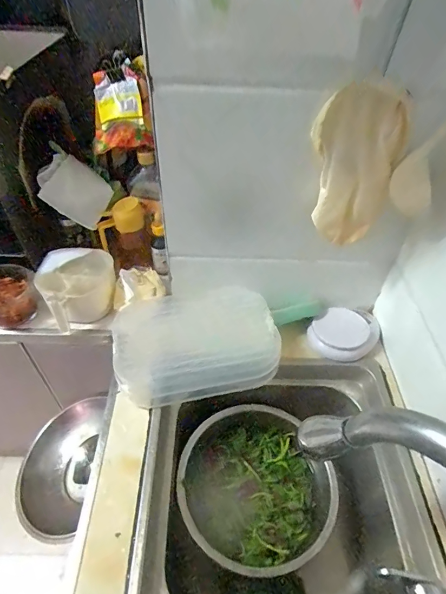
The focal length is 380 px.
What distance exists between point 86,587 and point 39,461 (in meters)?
0.530

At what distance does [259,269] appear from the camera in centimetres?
75.6

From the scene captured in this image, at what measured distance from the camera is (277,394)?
0.758 m

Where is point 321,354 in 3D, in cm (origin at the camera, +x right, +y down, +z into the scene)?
(19.3, 11.2, 74.7)

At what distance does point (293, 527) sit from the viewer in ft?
2.206

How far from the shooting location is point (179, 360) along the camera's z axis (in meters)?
0.666

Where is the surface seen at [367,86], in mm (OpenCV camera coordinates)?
(192, -280, 506)

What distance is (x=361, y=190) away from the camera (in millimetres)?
580

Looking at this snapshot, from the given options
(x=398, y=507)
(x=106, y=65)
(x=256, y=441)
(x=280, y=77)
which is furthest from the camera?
(x=256, y=441)

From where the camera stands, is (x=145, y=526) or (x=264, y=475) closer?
(x=145, y=526)

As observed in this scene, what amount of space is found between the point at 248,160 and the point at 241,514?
0.615 m

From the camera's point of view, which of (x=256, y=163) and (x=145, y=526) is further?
(x=256, y=163)

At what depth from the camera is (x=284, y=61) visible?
18.70 inches

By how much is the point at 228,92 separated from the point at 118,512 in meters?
0.621

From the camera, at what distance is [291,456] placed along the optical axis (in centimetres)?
75.7

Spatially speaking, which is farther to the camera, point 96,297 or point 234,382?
point 96,297

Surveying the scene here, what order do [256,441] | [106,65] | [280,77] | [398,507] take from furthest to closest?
1. [256,441]
2. [106,65]
3. [398,507]
4. [280,77]

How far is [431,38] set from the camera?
55.2 centimetres

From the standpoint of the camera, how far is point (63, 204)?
32.03 inches

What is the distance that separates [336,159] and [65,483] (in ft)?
3.135

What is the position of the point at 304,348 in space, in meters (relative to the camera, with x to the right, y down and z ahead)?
(0.162, 0.102, 0.758)

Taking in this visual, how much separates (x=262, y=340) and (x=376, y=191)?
311 millimetres

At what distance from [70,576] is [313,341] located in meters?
0.544
